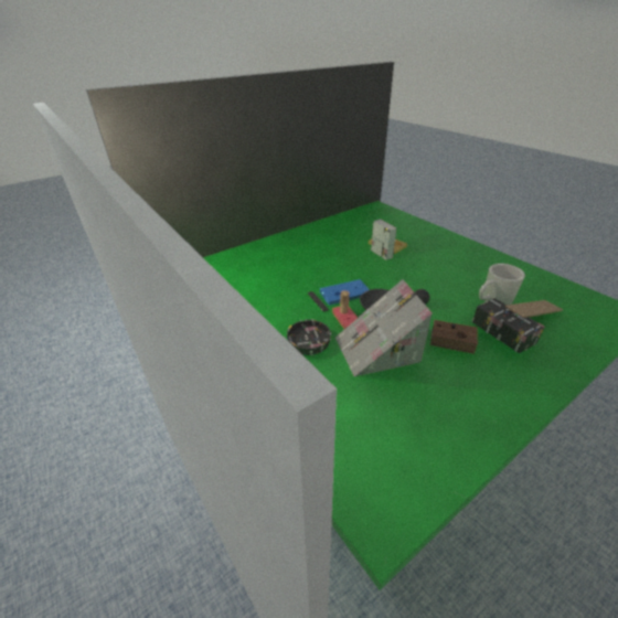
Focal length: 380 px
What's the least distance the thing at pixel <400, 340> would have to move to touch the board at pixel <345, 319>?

1.4 cm.

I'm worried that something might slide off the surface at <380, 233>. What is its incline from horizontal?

89°.

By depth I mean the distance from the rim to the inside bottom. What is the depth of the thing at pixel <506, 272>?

8.0 cm.

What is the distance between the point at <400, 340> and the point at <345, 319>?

18.5 cm.

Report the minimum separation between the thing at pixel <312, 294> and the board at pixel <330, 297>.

1.1 cm.

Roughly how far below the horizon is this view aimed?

37°.

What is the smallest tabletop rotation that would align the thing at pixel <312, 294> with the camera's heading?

25°.

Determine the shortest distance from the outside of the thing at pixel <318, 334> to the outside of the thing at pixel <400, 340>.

1.4 cm.

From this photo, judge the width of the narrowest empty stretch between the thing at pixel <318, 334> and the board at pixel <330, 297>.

9.4 cm.

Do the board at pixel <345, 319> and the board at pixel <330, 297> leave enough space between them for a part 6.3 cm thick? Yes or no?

No.

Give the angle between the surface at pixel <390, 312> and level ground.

41°.

